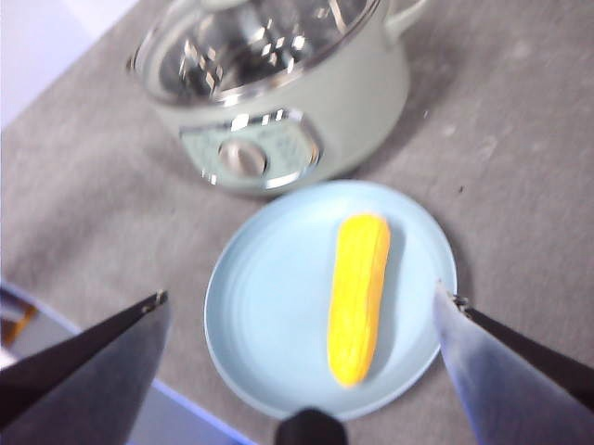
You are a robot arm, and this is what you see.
**Tell me whether the hand should shift up or down, as the wrist camera sees it, to point at the lid at (211, 51).
[A] down
[B] up**
B

**how far ahead along the gripper direction is the plate at (269, 292)
[A] 9.6 cm
[B] 19.7 cm**
B

**How far should the end effector advance along its axis to be level with the lid at (211, 51)?
[A] 19.5 cm
[B] 37.8 cm
[C] 10.1 cm**
B

**Along the gripper's forward direction, how far do the fingertips have left to the yellow corn at (364, 235)?
[A] 10.2 cm
[B] 17.7 cm**
B

